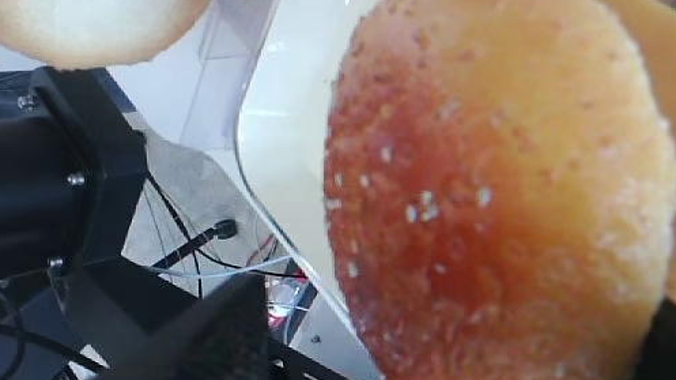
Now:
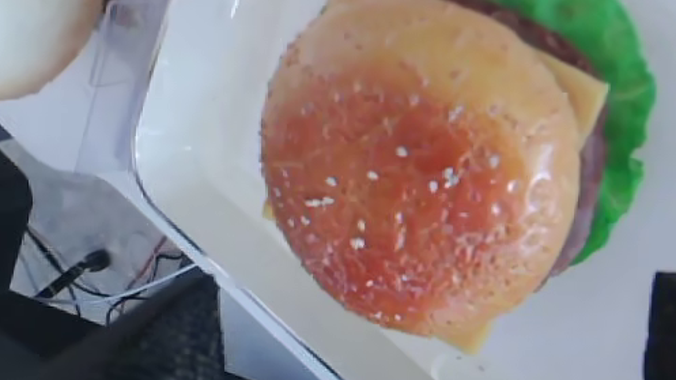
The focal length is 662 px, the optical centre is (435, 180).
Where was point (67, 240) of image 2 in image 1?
[200, 207]
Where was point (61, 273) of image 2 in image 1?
[188, 239]
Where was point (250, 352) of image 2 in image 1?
[347, 347]
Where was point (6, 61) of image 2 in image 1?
[120, 26]
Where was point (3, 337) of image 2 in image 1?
[109, 303]
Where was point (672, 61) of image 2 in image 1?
out of view
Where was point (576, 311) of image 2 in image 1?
out of view
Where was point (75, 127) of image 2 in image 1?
[190, 101]
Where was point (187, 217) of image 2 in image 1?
[284, 210]
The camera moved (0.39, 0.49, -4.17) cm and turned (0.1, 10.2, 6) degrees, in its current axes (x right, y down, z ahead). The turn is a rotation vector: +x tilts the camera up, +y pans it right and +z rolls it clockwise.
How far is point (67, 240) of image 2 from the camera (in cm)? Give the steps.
In image 1: (200, 207)
Lens distortion: small
Corrected for the turn = (200, 207) rotated by (-0.1, -10.2, -6) degrees = (62, 244)
Parallax in x = 62 − 67 = -5 px, too small to triangulate
Estimated depth ≈ 218.0 cm
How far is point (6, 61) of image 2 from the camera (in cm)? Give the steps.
In image 1: (120, 26)
Lens distortion: small
Corrected for the turn = (120, 26) rotated by (-0.1, -10.2, -6) degrees = (-56, 54)
Parallax in x = -56 − 6 = -62 px
Pixels from centre = -56 − 435 = -491 px
Depth = (focal length × move right − pixels from centre × move ahead) / parallax = (662 × 0.39 − (-491) × (-4.17)) / (-62) = (258.18 − 2047.47) / (-62) = -1789.29 / (-62) = 28.9 cm
